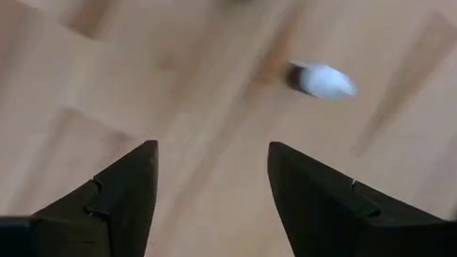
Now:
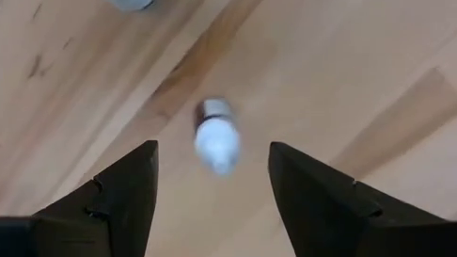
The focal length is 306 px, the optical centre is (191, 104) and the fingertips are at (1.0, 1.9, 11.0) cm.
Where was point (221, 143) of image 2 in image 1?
[335, 75]
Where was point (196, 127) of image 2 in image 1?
[292, 79]
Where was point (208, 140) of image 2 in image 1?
[325, 77]
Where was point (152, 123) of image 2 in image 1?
[253, 87]
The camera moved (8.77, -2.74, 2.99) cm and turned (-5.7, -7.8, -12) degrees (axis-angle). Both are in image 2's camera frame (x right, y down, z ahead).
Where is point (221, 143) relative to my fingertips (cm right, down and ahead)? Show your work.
Match in image 1: (335, 75)
Lens distortion: small
Without the rotation = (335, 75) rotated by (5.7, 7.8, 12) degrees = (398, 79)
Shift in x = 398 - 221 = 177 px
Pixels from centre = 398 - 191 = 207 px
Depth = (focal length * move right - pixels from centre * move ahead) / shift = (306 * 8.77 - 207 * 2.99) / 177 = (2683.62 - 618.93) / 177 = 2064.69 / 177 = 11.7 cm
Right of the camera = (x - centre x) * depth / focal length = (221 - 191) * 11.7 / 306 = 1.1 cm
Down from the camera = (y - centre y) * depth / focal length = (143 - 104) * 11.7 / 306 = 1.5 cm
From the fingertips = (right, down, depth) - fingertips = (1.1, 1.5, 11.7) - (1.0, 1.9, 11.0) = (0.1, -0.4, 0.7) cm
Between the fingers? maybe
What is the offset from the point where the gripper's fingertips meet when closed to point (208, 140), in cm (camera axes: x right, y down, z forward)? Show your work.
Match in image 1: (325, 77)
Lens distortion: small
Without the rotation = (325, 77) rotated by (5.7, 7.8, 12) degrees = (386, 79)
Shift in x = 386 - 208 = 178 px
Pixels from centre = 386 - 191 = 195 px
Depth = (focal length * move right - pixels from centre * move ahead) / shift = (306 * 8.77 - 195 * 2.99) / 178 = (2683.62 - 583.05) / 178 = 2100.57 / 178 = 11.8 cm
Right of the camera = (x - centre x) * depth / focal length = (208 - 191) * 11.8 / 306 = 0.7 cm
Down from the camera = (y - centre y) * depth / focal length = (140 - 104) * 11.8 / 306 = 1.4 cm
From the fingertips = (right, down, depth) - fingertips = (0.7, 1.4, 11.8) - (1.0, 1.9, 11.0) = (-0.3, -0.5, 0.8) cm
Between the fingers? maybe
